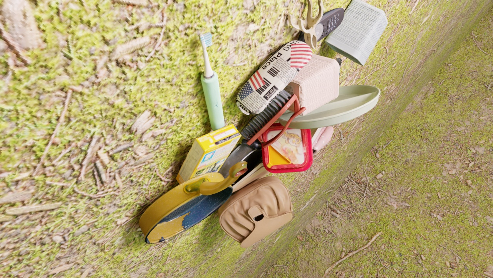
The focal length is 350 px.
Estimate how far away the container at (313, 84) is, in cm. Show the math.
Edge pixels: (289, 92), (341, 59)
Actual size parallel to the image plane ≈ 12.8 cm
Size in pixels = sqrt((341 - 289)^2 + (92 - 59)^2) = 62 px
Distance from the camera = focal length * actual size / size in pixels = 350 * 12.8 / 62 = 72.3 cm
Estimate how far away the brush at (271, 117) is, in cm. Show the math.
Edge pixels: (247, 144), (297, 97)
Actual size parallel to the image plane ≈ 13.8 cm
Size in pixels = sqrt((297 - 247)^2 + (144 - 97)^2) = 69 px
Distance from the camera = focal length * actual size / size in pixels = 350 * 13.8 / 69 = 70.0 cm
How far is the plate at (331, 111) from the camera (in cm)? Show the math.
Edge pixels: (290, 128), (376, 87)
Actual size parallel to the image plane ≈ 21.2 cm
Size in pixels = sqrt((376 - 290)^2 + (128 - 87)^2) = 95 px
Distance from the camera = focal length * actual size / size in pixels = 350 * 21.2 / 95 = 78.1 cm
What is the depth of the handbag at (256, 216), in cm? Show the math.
Edge pixels: (224, 231), (288, 191)
Actual size parallel to the image plane ≈ 20.4 cm
Size in pixels = sqrt((288 - 224)^2 + (231 - 191)^2) = 75 px
Distance from the camera = focal length * actual size / size in pixels = 350 * 20.4 / 75 = 95.2 cm
